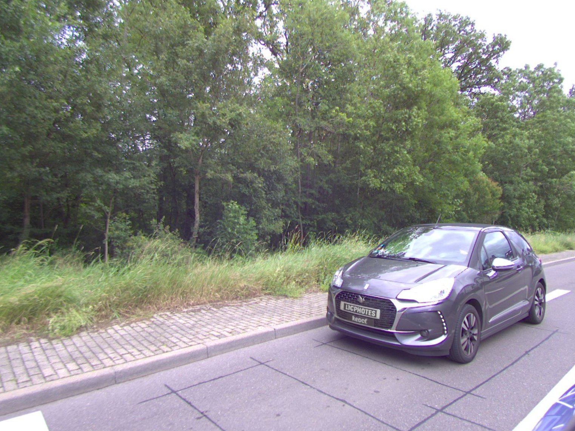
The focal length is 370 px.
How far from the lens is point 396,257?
194 inches

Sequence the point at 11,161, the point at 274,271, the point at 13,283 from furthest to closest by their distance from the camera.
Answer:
the point at 11,161 > the point at 274,271 > the point at 13,283

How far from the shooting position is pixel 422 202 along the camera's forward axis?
2157cm

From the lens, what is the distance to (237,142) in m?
12.3

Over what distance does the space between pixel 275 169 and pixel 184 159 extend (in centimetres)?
348

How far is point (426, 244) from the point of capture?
21.4ft

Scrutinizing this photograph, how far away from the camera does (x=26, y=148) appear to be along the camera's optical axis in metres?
7.71

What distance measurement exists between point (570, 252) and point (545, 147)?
20357 millimetres

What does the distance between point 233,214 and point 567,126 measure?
30562 mm

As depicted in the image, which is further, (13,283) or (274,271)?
(274,271)

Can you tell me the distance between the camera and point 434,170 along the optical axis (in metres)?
21.9

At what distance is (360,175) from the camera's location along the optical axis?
20.6 m

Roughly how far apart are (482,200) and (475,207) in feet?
1.75

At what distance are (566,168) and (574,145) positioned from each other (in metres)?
4.06

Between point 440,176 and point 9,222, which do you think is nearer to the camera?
point 9,222

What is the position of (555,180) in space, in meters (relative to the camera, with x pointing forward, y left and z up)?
(31.02, -21.26, 2.68)

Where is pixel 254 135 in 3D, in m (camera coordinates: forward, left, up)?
(11.87, 1.07, 2.46)

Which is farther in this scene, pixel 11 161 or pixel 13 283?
pixel 11 161

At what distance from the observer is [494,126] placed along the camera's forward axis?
30965mm

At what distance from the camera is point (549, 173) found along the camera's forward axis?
32.2 metres

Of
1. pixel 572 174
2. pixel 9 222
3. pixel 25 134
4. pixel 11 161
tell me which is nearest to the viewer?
pixel 11 161

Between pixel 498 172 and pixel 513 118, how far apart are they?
13.8 feet

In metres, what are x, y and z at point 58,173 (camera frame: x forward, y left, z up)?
(8.90, 5.62, 0.99)
